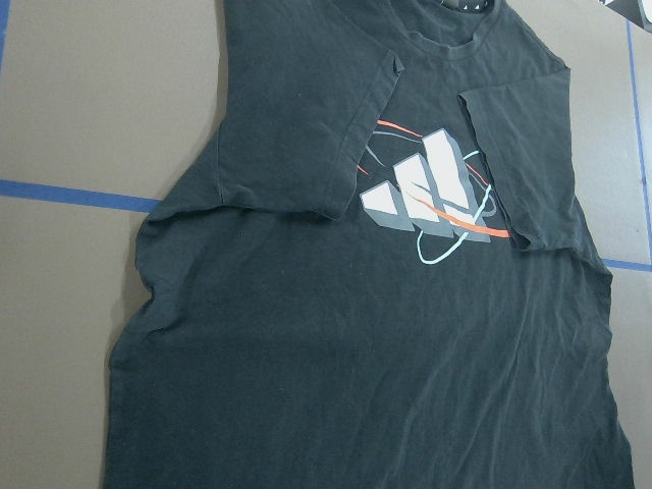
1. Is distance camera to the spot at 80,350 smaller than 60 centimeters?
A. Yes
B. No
A. Yes
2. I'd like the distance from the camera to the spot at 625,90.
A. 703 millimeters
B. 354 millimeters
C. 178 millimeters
A. 703 millimeters
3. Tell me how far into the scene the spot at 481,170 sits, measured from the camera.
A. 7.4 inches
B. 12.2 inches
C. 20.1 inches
C. 20.1 inches
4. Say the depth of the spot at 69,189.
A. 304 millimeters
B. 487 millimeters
A. 304 millimeters
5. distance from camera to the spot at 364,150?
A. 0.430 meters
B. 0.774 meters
A. 0.430 meters
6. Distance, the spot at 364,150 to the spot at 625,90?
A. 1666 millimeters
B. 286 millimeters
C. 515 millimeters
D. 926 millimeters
C. 515 millimeters
